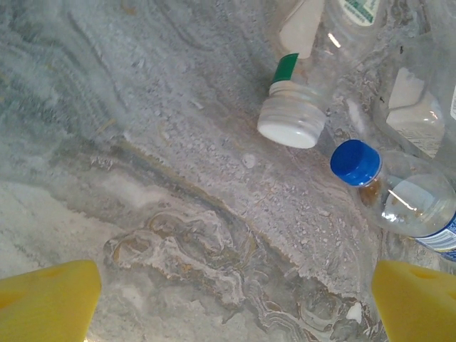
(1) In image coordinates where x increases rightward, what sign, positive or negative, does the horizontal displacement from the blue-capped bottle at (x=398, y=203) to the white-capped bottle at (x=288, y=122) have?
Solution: Negative.
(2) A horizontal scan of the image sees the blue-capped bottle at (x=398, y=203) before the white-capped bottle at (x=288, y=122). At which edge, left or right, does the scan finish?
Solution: Left.
